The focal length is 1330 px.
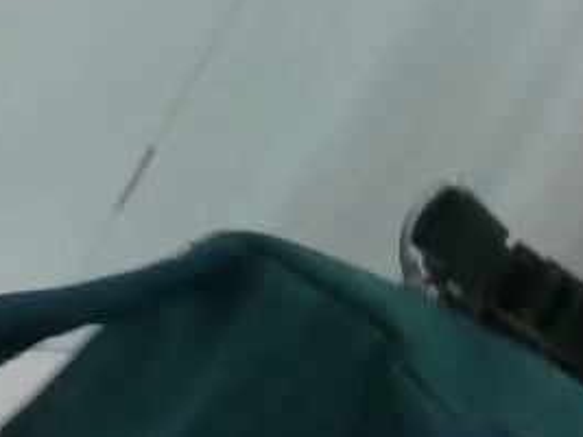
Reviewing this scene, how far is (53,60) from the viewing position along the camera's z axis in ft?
2.195

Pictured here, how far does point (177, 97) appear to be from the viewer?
78.9 centimetres

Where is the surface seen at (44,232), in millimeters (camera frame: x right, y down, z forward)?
(-141, 8, 756)

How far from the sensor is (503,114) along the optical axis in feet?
4.215

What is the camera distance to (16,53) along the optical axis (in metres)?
0.643

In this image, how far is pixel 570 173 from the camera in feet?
5.300

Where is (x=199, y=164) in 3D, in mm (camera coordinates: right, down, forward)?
(-59, -34, 856)

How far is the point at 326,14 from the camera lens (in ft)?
2.897

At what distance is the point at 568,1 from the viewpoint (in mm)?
1257

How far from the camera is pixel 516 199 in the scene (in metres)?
1.486

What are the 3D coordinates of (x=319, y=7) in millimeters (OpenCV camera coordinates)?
(19, -139, 869)

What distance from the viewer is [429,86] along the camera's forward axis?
1096 mm
